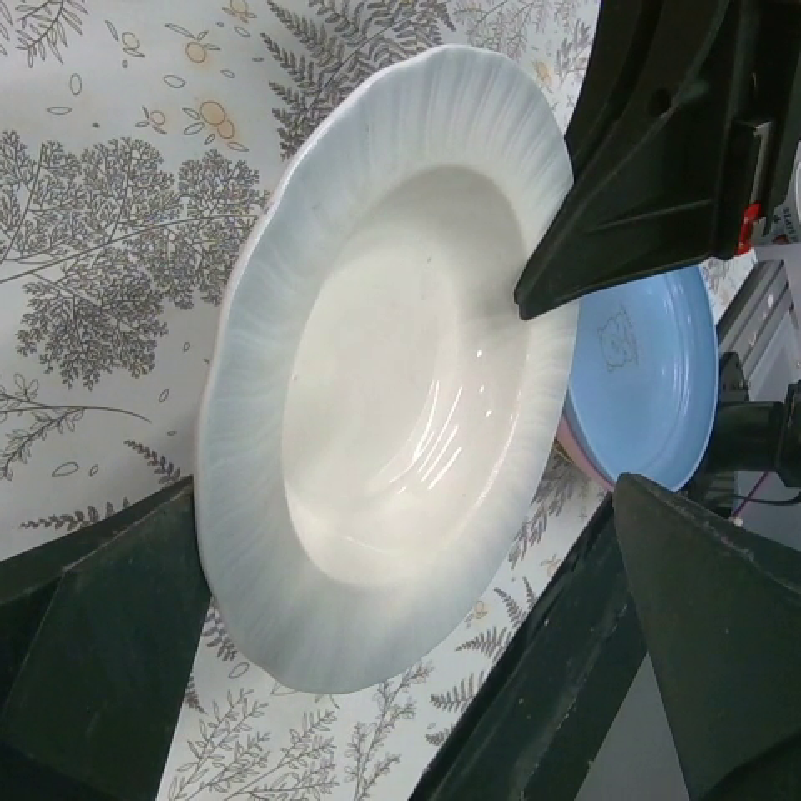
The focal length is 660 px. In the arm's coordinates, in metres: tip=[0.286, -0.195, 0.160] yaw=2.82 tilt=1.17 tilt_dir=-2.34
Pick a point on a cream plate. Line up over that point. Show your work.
Cream plate: pixel (379, 416)
Spot straight below the gripper: (306, 482)
Gap right in the image ≈ 0.033 m
Gap up in the image ≈ 0.021 m
Image right, in the arm's axes = (cos(yaw), sin(yaw)) = (cos(2.82), sin(2.82)) = (-0.949, 0.316)
Image up, in the arm's axes = (-sin(yaw), cos(yaw)) = (-0.316, -0.949)
Move = gap right · image right + gap up · image up = 0.033 · (-0.949, 0.316) + 0.021 · (-0.316, -0.949) = (-0.038, -0.010) m
Target = tip + move = (0.286, -0.195) + (-0.038, -0.010) = (0.248, -0.205) m
Distance to move = √((-0.038)² + (-0.010)²) = 0.039 m
Lined up already (within 0.02 m)? 0.039 ≥ 0.02, so no
